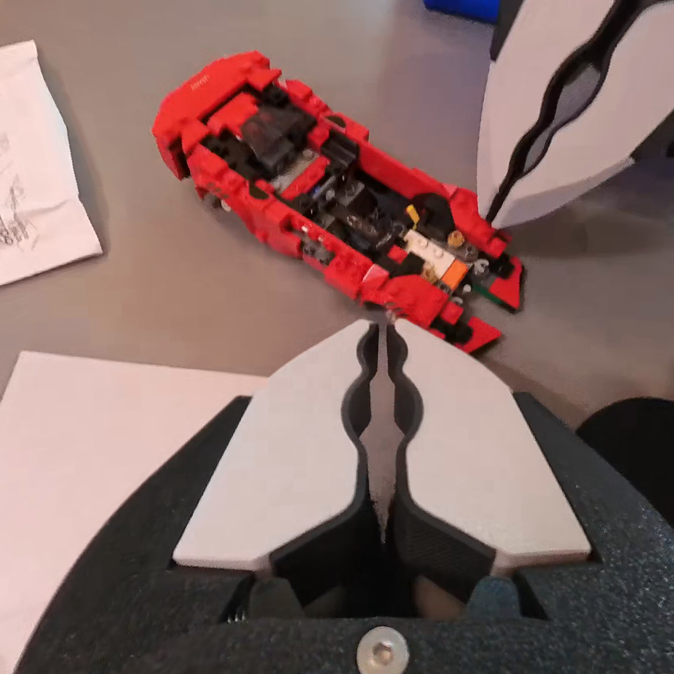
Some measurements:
- does pixel column 534, row 273 sit closer to the lens than pixel column 480, row 21 does
= yep
- please estimate depth for pixel column 605, row 103
I need it in meters.
= 0.133
- Could you estimate how far pixel column 392, row 104 is from the camera? I need it in meters.
= 0.245
